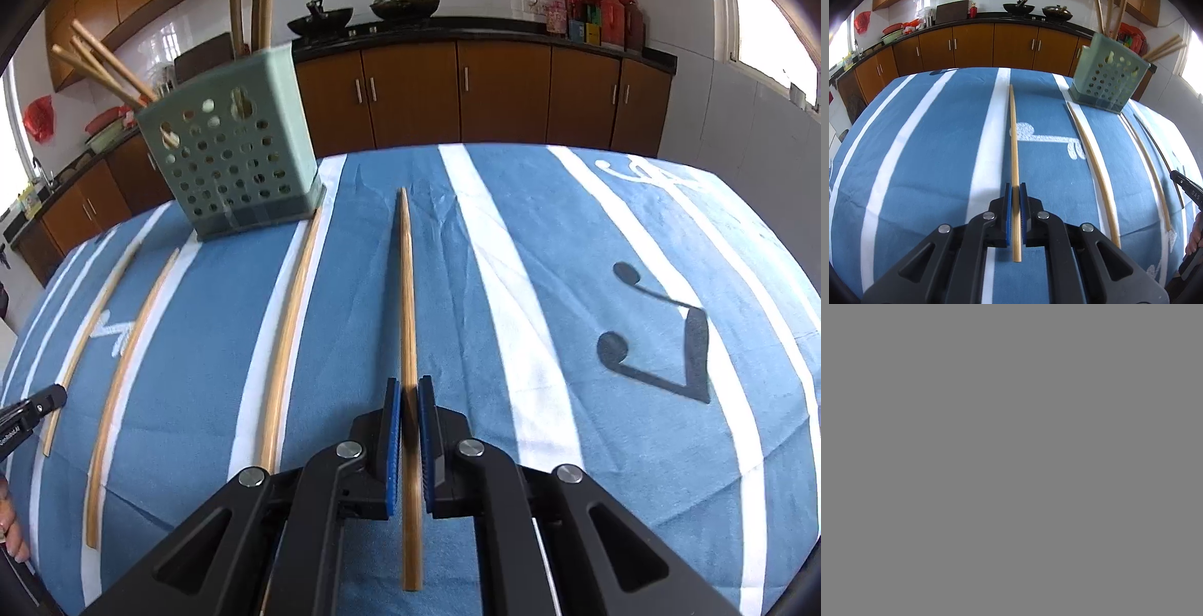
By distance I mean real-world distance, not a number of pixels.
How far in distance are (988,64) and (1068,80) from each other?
1.163 meters

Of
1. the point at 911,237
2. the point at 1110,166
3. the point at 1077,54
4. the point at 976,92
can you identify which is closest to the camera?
the point at 911,237

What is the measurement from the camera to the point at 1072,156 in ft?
0.552

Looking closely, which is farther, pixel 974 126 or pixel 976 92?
pixel 976 92

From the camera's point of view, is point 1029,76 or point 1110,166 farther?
point 1029,76

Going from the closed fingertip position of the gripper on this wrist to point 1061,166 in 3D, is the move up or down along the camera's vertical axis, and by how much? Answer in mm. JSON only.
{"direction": "up", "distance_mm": 19}

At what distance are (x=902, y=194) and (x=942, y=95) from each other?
184mm

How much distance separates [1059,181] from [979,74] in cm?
27.8

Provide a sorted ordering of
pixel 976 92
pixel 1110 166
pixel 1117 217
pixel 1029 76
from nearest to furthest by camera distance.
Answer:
1. pixel 1117 217
2. pixel 1110 166
3. pixel 976 92
4. pixel 1029 76

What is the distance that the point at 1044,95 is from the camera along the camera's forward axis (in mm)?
249

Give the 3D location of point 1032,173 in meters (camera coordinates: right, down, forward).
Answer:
(0.017, 0.021, 0.149)

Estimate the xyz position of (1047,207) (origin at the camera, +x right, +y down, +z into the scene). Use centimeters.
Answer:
(3.0, 5.2, 12.8)

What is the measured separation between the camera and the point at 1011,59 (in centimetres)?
114.3

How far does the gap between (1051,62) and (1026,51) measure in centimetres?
26.2

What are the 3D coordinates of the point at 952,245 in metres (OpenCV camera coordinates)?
(-0.031, 0.045, 0.054)

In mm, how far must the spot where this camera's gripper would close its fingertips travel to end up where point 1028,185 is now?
16

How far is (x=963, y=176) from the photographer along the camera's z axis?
13.7 centimetres

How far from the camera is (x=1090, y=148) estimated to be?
0.572 feet

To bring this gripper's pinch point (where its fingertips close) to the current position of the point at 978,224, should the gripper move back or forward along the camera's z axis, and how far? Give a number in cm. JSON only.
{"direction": "back", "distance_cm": 6.6}

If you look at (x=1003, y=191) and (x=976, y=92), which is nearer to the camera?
(x=1003, y=191)

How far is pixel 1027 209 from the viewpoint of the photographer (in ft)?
0.256

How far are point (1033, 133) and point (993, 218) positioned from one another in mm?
134

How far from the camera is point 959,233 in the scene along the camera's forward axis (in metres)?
0.063

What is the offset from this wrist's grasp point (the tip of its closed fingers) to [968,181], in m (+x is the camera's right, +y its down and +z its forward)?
(-0.047, -0.006, 0.004)

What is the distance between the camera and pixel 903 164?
133 millimetres

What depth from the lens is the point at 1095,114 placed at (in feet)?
0.772

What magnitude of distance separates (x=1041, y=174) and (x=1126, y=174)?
0.131m
